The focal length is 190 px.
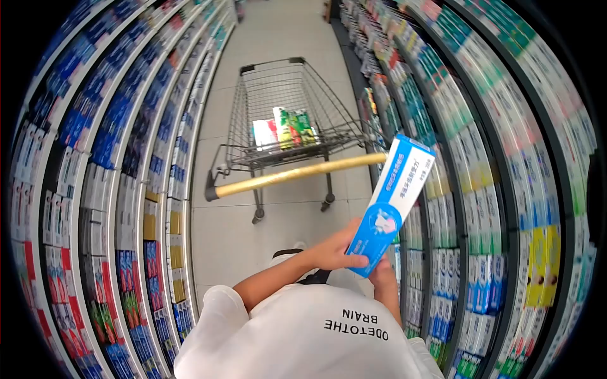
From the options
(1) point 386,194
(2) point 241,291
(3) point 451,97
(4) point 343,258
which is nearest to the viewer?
(1) point 386,194

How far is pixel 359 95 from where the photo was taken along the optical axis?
1.484 m

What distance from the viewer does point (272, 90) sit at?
1084 mm

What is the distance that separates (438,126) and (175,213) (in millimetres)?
1615

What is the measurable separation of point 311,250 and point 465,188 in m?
0.662

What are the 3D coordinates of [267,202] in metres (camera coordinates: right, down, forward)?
(-0.274, 0.036, 1.372)

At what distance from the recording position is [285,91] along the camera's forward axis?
1.092 m

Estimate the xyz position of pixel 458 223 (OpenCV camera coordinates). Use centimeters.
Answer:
(62.7, 10.8, 61.0)

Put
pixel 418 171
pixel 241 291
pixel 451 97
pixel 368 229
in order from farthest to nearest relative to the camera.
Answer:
pixel 451 97
pixel 241 291
pixel 368 229
pixel 418 171

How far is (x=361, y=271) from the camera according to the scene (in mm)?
296

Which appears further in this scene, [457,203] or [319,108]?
[319,108]

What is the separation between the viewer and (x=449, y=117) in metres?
0.595

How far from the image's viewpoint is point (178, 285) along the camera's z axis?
99.1 centimetres

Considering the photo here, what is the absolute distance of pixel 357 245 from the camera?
0.281 meters

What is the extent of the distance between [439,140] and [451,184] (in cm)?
20.9

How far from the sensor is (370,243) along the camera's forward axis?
0.266m

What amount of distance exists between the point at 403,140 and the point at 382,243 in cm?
14.6

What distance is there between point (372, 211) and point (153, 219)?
1.200 m

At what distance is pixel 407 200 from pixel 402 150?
62mm

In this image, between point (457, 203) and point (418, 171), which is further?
point (457, 203)

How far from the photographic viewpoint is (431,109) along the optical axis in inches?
27.74

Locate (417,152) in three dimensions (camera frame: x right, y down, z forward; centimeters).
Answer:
(12.0, -4.8, 18.2)
